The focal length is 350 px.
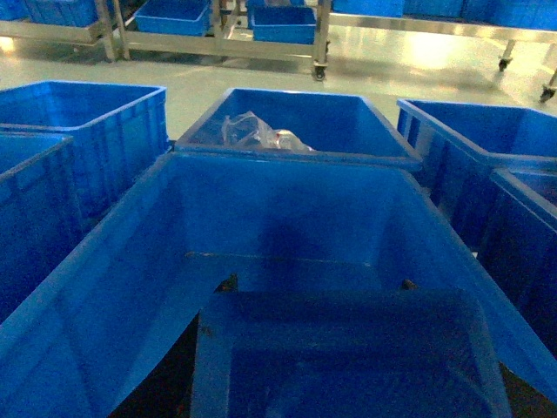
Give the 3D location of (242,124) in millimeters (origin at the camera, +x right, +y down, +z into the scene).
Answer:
(-92, -192, 732)

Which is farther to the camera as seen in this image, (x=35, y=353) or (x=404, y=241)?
(x=404, y=241)

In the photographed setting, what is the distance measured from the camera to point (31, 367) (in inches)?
8.04

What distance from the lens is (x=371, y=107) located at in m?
0.794

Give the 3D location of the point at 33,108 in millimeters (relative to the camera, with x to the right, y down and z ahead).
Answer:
(-610, -262, 836)

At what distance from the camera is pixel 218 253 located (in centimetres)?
53.0

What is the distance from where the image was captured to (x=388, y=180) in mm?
467

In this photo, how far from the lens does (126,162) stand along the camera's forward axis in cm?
70.1

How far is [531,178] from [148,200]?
1.640 feet

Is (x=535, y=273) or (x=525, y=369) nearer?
(x=525, y=369)

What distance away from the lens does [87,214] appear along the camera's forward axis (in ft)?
1.882

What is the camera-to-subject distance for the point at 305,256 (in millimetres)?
528

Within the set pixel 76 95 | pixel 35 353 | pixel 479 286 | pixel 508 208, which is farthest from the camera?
pixel 76 95

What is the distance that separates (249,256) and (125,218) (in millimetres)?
233

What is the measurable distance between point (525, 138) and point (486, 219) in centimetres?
53.3

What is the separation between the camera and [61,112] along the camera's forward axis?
0.905m

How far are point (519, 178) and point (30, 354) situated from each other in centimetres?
56.4

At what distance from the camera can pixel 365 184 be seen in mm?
473

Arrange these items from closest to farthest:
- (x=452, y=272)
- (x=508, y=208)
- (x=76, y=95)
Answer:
(x=452, y=272), (x=508, y=208), (x=76, y=95)

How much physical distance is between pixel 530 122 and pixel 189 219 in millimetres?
873

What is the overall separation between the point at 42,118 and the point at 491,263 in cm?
101.8

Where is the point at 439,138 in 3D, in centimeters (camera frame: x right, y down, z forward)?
(28.5, -14.7, 64.9)

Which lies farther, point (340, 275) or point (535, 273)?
point (340, 275)
